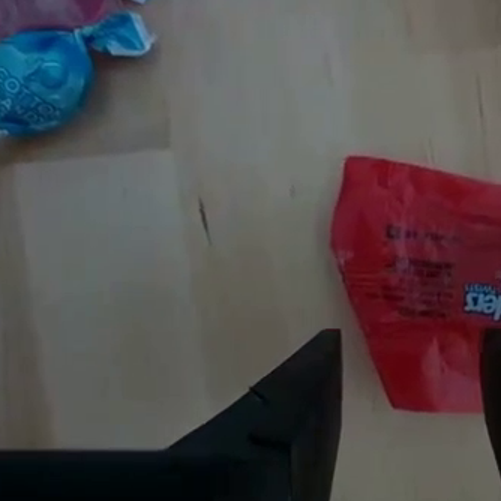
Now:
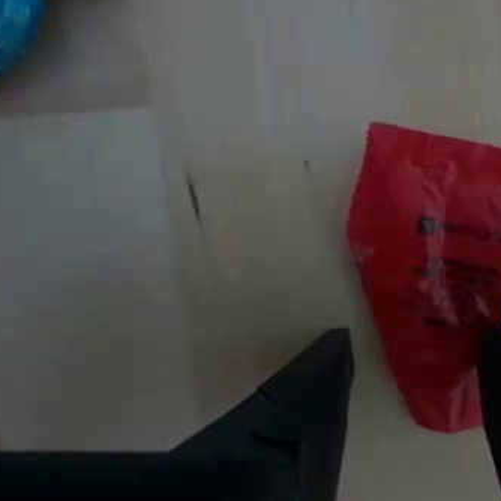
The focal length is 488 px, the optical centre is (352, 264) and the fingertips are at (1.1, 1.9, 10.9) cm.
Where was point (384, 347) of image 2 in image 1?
[364, 335]
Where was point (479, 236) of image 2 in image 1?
[435, 239]
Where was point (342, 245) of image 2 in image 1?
[325, 253]
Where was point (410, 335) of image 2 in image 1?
[385, 323]
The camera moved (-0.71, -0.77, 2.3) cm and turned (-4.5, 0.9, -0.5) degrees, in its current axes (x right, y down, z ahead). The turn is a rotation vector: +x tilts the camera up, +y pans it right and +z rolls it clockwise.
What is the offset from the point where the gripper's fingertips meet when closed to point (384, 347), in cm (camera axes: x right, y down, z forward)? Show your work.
Match in image 1: (364, 335)
Lens distortion: small
Without the rotation = (364, 335) rotated by (4.5, -0.9, 0.5) degrees = (356, 296)
Shift in y = 296 − 347 = -51 px
Pixels from centre = 296 − 264 = 32 px
Depth = (focal length × move down − pixels from centre × move ahead) ÷ shift = (488 × (-0.77) − 32 × 2.3) ÷ (-51) = (-375.76 − 73.6) ÷ (-51) = -449.36 ÷ (-51) = 8.8 cm
Right of the camera = (x − centre x) × depth ÷ focal length = (384 − 352) × 8.8 ÷ 488 = 0.6 cm
Down from the camera = (y − centre y) × depth ÷ focal length = (347 − 264) × 8.8 ÷ 488 = 1.5 cm
Offset = (right, down, depth) − fingertips = (0.6, 1.5, 8.8) − (1.1, 1.9, 10.9) = (-0.5, -0.4, -2.1) cm
Is that point where the fingertips would close? maybe
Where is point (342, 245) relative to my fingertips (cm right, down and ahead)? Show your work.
Match in image 1: (325, 253)
Lens distortion: small
Without the rotation = (325, 253) rotated by (4.5, -0.9, 0.5) degrees = (317, 214)
Shift in y = 214 − 245 = -31 px
Pixels from centre = 214 − 264 = -50 px
Depth = (focal length × move down − pixels from centre × move ahead) ÷ shift = (488 × (-0.77) − (-50) × 2.3) ÷ (-31) = (-375.76 − (-115)) ÷ (-31) = -260.76 ÷ (-31) = 8.4 cm
Right of the camera = (x − centre x) × depth ÷ focal length = (342 − 352) × 8.4 ÷ 488 = -0.2 cm
Down from the camera = (y − centre y) × depth ÷ focal length = (245 − 264) × 8.4 ÷ 488 = -0.3 cm
Offset = (right, down, depth) − fingertips = (-0.2, -0.3, 8.4) − (1.1, 1.9, 10.9) = (-1.3, -2.2, -2.5) cm
Is that point where the fingertips would close? no
